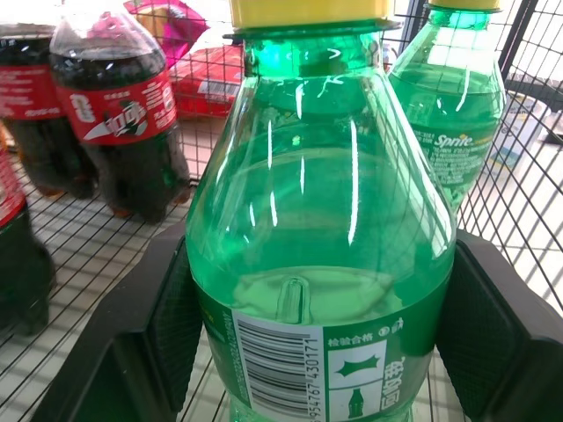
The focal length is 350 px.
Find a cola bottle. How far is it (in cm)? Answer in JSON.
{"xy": [108, 63], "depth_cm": 19.1}
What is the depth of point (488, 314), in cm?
6.3
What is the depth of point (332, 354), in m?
0.061
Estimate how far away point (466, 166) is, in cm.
17.5
